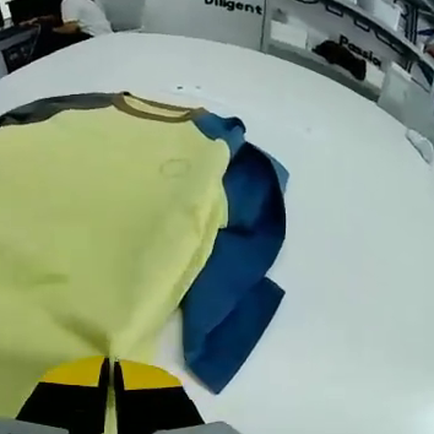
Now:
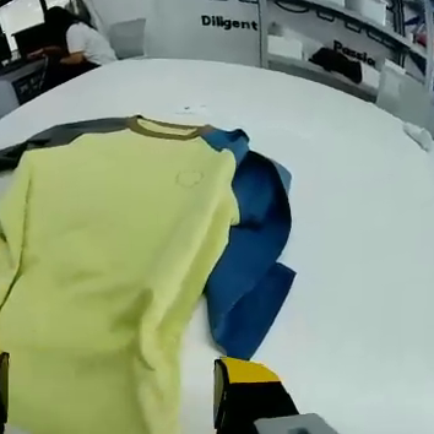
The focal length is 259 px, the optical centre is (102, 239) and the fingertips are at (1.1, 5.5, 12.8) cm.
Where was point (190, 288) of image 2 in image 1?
[164, 299]
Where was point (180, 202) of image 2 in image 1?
[162, 196]
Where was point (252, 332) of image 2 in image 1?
[230, 359]
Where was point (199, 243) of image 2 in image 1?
[179, 245]
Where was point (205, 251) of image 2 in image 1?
[185, 256]
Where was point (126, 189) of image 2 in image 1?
[104, 175]
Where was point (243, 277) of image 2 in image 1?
[226, 292]
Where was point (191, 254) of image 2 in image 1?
[169, 258]
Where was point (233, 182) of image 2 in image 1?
[224, 177]
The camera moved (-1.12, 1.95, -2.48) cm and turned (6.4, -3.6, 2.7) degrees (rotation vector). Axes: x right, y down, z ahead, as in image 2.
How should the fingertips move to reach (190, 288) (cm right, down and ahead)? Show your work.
In image 1: (164, 299)
Lens distortion: small
Without the rotation = (164, 299) rotated by (-6.4, 3.6, -2.7) degrees = (187, 328)
Shift in y = 328 - 288 = 40 px
Pixels from centre = 328 - 239 = 89 px
Depth = (focal length * move down - pixels from centre * move ahead) / shift = (259 * 1.95 - 89 * (-2.48)) / 40 = (505.05 - (-220.72)) / 40 = 725.77 / 40 = 18.1 cm
Right of the camera ≈ 6.5 cm
Down from the camera ≈ 3.7 cm
From the fingertips = (right, down, depth) - fingertips = (6.5, 3.7, 18.1) - (1.1, 5.5, 12.8) = (5.4, -1.8, 5.3) cm
If I closed now, would that point be between the fingertips? no
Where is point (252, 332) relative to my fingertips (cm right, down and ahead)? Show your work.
In image 1: (230, 359)
Lens distortion: noticeable, but triangulation still works here
Without the rotation = (230, 359) rotated by (-6.4, 3.6, -2.7) degrees = (267, 394)
Shift in y = 394 - 332 = 62 px
Pixels from centre = 394 - 239 = 155 px
Depth = (focal length * move down - pixels from centre * move ahead) / shift = (259 * 1.95 - 155 * (-2.48)) / 62 = (505.05 - (-384.4)) / 62 = 889.45 / 62 = 14.3 cm
Right of the camera ≈ 10.0 cm
Down from the camera ≈ 6.2 cm
From the fingertips = (right, down, depth) - fingertips = (10.0, 6.2, 14.3) - (1.1, 5.5, 12.8) = (8.9, 0.7, 1.5) cm
If I closed now, would that point be between the fingertips? no
